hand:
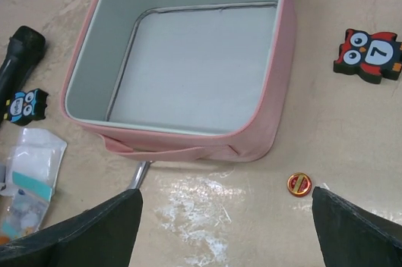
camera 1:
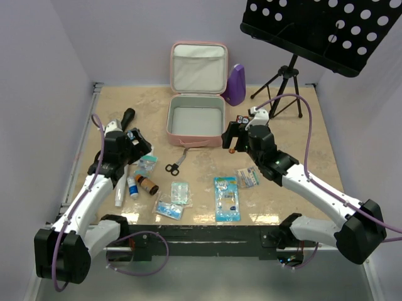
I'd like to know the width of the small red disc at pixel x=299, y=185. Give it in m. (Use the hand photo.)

0.026 meters

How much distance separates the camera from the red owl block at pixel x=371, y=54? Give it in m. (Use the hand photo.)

0.322 meters

